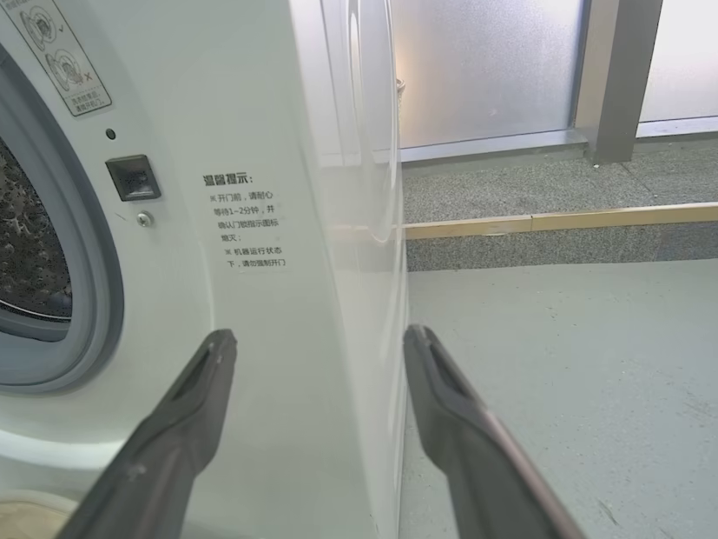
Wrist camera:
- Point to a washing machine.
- 252,186
